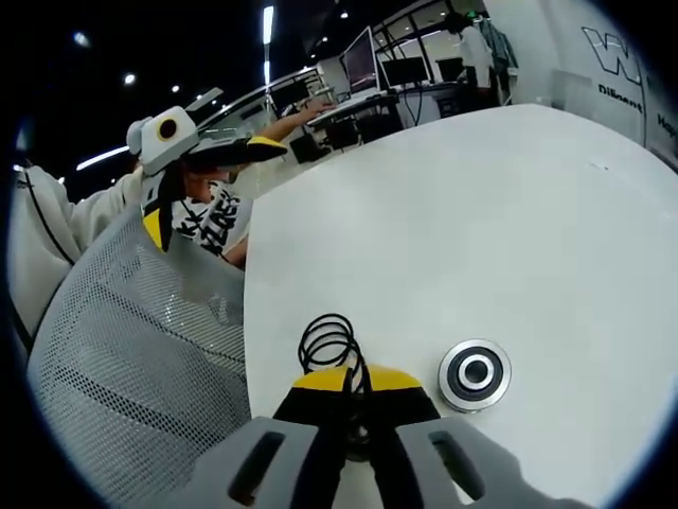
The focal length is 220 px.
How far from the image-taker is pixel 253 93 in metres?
3.82

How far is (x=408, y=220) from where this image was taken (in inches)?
9.32

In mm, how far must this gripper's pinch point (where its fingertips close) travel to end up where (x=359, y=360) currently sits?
19

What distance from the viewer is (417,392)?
0.08m

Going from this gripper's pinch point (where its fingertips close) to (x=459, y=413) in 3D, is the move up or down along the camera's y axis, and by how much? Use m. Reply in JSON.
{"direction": "down", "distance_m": 0.024}

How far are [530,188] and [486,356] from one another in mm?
232

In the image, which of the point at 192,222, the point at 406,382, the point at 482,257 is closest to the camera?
the point at 406,382

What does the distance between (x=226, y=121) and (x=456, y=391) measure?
604.2cm

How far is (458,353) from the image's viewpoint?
0.346 ft

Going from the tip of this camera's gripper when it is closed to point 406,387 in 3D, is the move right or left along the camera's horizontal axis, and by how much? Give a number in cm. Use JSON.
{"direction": "right", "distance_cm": 2.0}

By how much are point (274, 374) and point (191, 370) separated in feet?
0.29

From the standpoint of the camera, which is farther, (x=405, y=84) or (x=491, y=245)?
(x=405, y=84)

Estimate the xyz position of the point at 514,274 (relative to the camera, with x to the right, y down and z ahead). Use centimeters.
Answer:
(13.0, 1.0, 14.2)

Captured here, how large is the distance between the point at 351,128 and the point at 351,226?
3.55 metres

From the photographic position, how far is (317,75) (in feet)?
12.50

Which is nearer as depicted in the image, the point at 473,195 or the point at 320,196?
the point at 473,195

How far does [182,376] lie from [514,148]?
554 millimetres

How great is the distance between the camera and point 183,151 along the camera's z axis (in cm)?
19.1

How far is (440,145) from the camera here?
0.37 m

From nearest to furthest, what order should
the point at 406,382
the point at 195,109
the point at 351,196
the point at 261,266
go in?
the point at 406,382 → the point at 261,266 → the point at 351,196 → the point at 195,109

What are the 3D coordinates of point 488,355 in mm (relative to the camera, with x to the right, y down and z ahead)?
(75, 50, 96)

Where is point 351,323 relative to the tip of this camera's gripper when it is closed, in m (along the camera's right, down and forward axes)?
(-0.002, -0.013, 0.044)

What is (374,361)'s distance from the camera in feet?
0.46

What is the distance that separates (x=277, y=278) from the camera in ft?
0.81

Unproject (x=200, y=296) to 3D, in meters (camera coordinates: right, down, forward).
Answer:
(-0.171, 0.040, 0.218)

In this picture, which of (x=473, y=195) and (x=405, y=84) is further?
(x=405, y=84)

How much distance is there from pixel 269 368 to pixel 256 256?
18.1 centimetres
